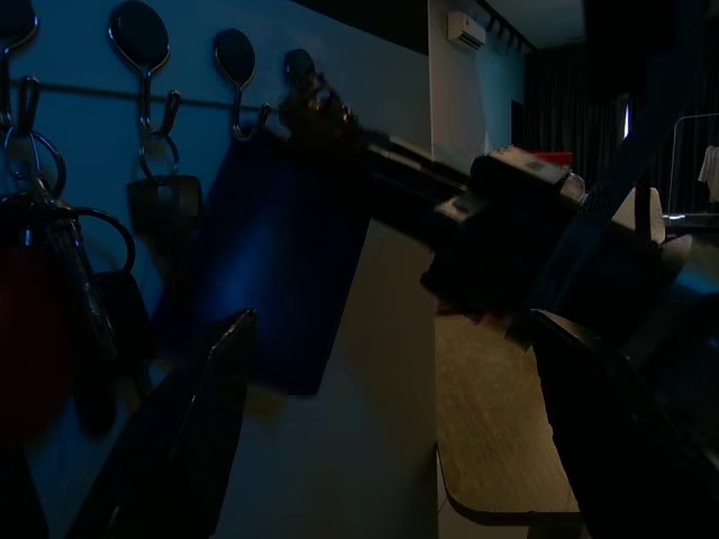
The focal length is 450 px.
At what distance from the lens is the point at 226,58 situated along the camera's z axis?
0.167 m

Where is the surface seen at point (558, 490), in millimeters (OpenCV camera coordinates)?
(156, 171, 347)

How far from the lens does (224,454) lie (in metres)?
0.086

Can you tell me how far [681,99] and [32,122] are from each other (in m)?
0.159

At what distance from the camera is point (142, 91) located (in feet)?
0.447

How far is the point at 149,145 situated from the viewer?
0.456 ft

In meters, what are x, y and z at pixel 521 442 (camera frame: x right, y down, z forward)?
(0.149, 0.156, 0.407)

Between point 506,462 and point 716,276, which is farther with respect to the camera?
point 506,462

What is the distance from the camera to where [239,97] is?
0.565ft

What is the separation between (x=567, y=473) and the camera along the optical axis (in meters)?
0.087

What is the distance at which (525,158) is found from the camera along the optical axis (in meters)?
0.150

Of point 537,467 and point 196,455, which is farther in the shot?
point 537,467

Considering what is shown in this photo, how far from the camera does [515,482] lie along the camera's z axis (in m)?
0.358

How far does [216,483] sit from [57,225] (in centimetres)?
7.1

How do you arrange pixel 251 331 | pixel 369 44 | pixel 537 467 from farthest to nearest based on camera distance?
pixel 537 467
pixel 369 44
pixel 251 331

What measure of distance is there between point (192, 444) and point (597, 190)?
0.114 metres

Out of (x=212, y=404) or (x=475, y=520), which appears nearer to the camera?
(x=212, y=404)

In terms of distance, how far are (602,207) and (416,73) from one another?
21.8cm

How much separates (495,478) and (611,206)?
1.020 feet

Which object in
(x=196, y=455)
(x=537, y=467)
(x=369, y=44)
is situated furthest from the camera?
(x=537, y=467)

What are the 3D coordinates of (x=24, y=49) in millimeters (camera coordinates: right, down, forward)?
(-83, -55, 111)

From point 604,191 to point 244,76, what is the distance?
13.6 cm

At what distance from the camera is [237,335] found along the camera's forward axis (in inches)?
3.77
